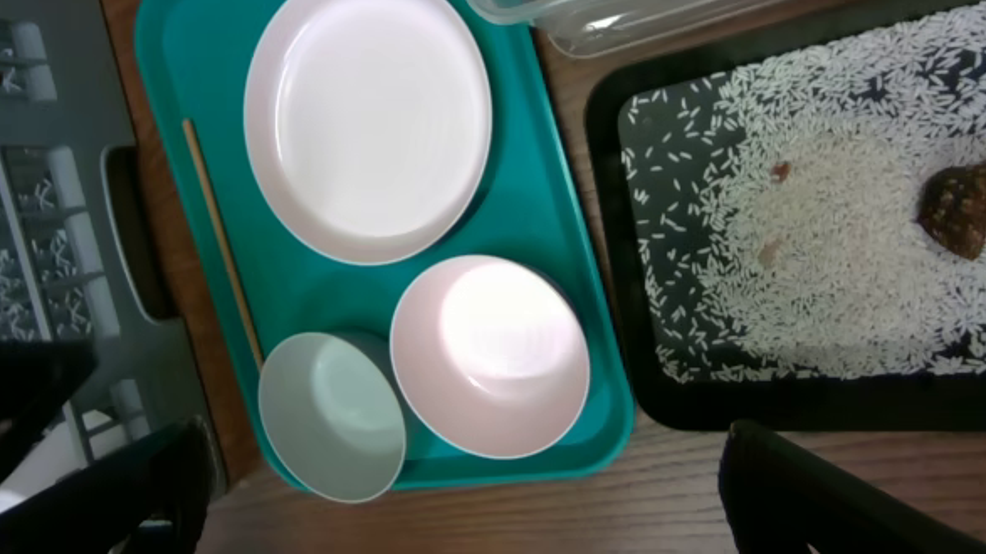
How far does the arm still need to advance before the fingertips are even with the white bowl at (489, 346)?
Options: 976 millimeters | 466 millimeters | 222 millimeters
222 millimeters
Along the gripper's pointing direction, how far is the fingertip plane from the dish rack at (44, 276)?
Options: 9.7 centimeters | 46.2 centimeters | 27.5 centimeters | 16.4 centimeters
27.5 centimeters
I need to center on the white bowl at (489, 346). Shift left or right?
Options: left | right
right
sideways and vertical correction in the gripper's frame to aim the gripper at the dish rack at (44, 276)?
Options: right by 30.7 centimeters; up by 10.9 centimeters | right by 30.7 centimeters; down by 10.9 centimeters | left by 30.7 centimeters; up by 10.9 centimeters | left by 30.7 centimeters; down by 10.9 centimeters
left by 30.7 centimeters; down by 10.9 centimeters
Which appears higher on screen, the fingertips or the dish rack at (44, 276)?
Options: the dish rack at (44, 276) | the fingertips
the dish rack at (44, 276)
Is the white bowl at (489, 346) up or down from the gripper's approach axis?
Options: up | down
down
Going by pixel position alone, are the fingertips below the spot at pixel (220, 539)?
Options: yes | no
no
